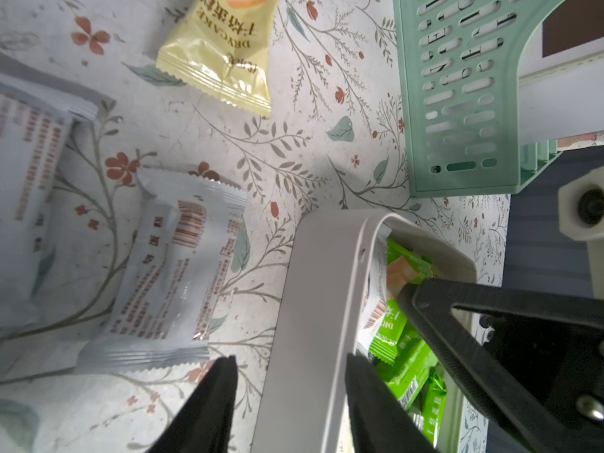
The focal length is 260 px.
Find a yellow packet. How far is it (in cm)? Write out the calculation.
Location: (213, 51)
Edge pixels: (161, 46), (267, 55)
Apparent span = √((267 − 161)² + (55 − 46)²) = 106 px
Real span ≈ 4.8 cm
Depth = focal length × real span ÷ apparent span = 260 × 4.8 ÷ 106 = 11.8 cm
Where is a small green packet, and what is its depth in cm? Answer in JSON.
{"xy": [434, 404], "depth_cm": 20.9}
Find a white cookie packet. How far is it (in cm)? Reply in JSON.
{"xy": [154, 333], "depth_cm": 10.6}
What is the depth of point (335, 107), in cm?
19.7
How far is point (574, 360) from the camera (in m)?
0.110
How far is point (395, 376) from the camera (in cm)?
18.7
